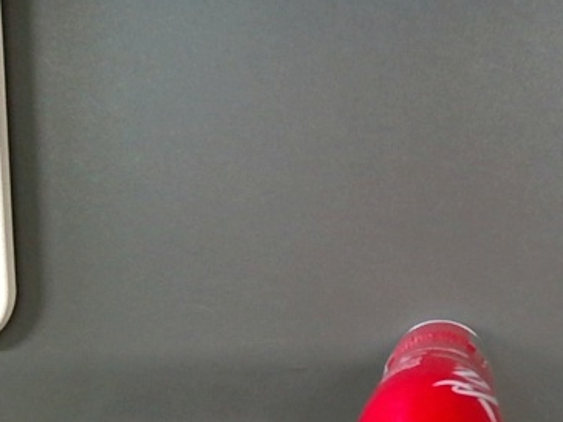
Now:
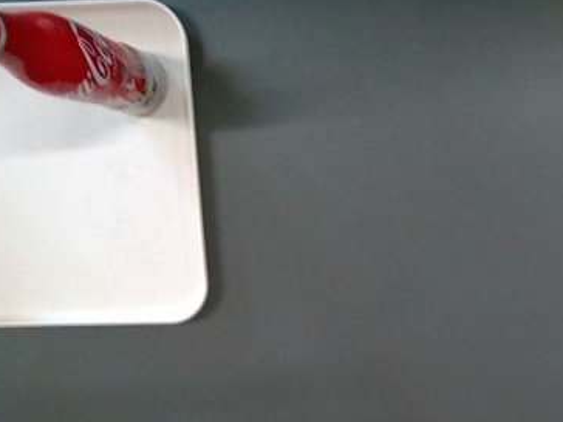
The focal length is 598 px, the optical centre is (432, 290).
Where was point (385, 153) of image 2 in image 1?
[329, 84]
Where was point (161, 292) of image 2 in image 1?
out of view
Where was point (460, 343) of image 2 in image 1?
hidden
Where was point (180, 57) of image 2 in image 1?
out of view
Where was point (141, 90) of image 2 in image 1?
out of view
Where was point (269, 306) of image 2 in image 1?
[122, 332]
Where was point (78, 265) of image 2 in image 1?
out of view
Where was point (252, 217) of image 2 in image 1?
[100, 179]
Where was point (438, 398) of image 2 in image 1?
out of view
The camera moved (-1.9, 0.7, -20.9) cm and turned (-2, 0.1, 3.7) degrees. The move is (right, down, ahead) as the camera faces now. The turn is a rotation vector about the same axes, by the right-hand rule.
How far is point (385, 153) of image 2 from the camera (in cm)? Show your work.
Match in image 1: (329, 84)
Lens distortion: small
Corrected for the turn = (329, 84) rotated by (2, -0.1, -3.7) degrees = (313, 68)
Shift in y = 68 − 153 = -85 px
Pixels from centre = 68 − 290 = -222 px
Depth = (focal length × move down − pixels from centre × move ahead) ÷ shift = (598 × 0.7 − (-222) × (-20.9)) ÷ (-85) = (418.6 − 4639.8) ÷ (-85) = -4221.2 ÷ (-85) = 49.7 cm
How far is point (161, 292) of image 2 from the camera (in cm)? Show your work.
Match in image 1: out of view, so can't triangulate
Depth by eye ≈ 51.4 cm
